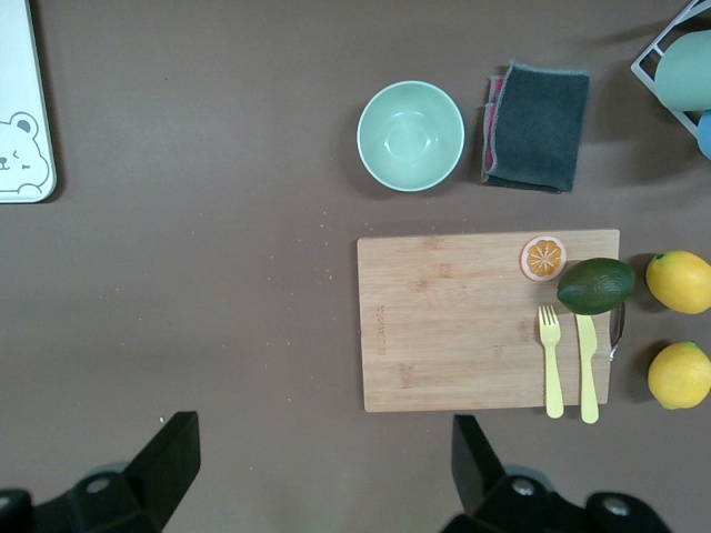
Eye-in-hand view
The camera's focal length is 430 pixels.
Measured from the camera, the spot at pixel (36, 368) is 60 centimeters away.
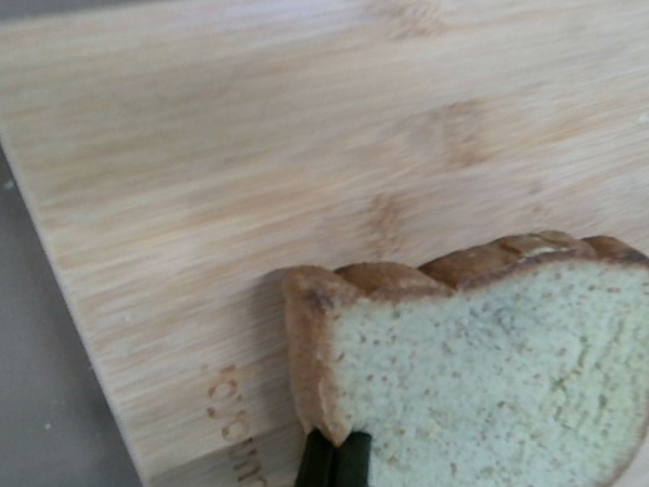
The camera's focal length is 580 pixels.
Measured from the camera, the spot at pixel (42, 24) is 12 centimeters away.
